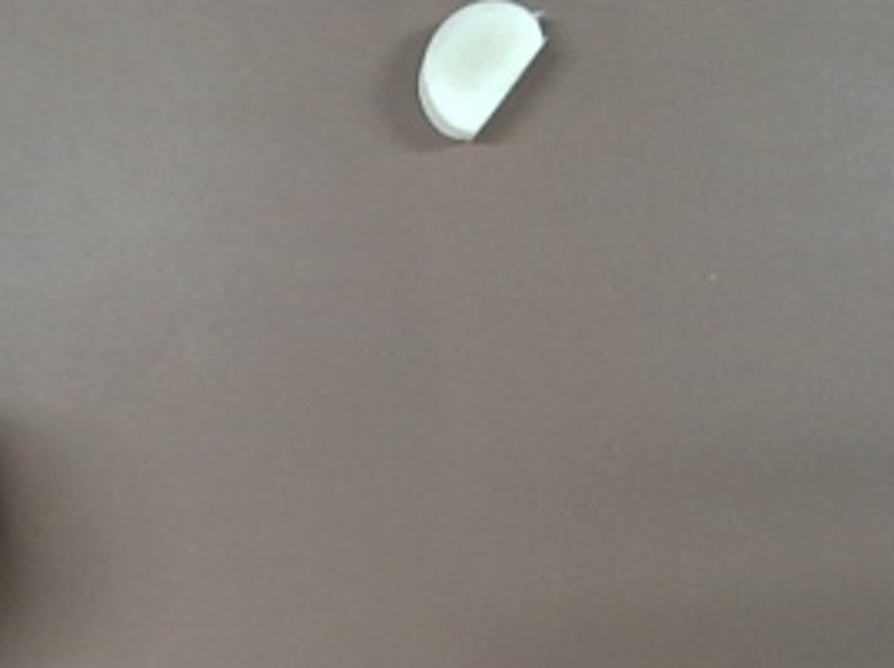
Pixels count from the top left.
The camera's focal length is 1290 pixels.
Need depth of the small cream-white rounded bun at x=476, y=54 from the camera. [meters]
0.590 m
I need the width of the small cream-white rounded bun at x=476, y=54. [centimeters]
4.1 cm
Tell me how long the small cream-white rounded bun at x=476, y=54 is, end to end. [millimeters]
64 mm
